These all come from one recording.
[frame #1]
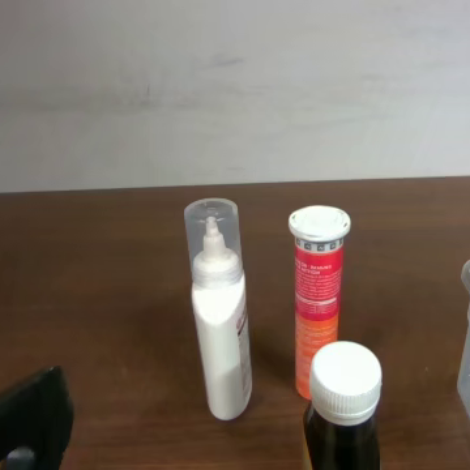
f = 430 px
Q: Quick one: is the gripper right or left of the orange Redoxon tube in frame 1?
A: left
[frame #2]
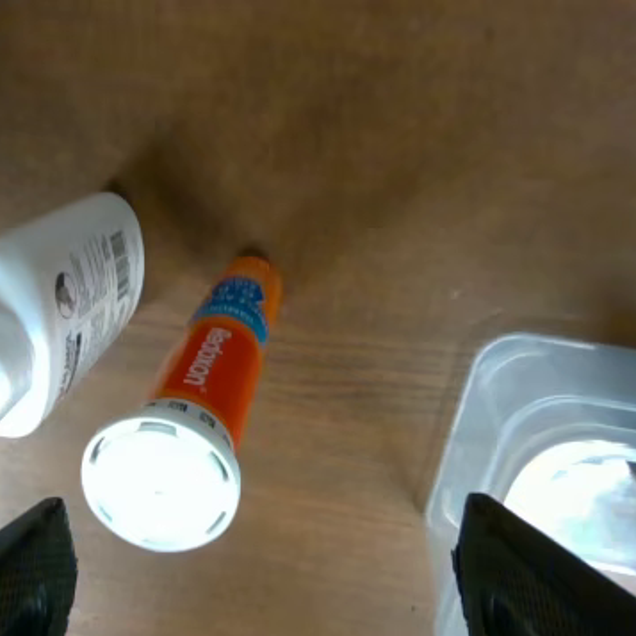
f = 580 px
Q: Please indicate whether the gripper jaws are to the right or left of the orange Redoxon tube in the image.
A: right
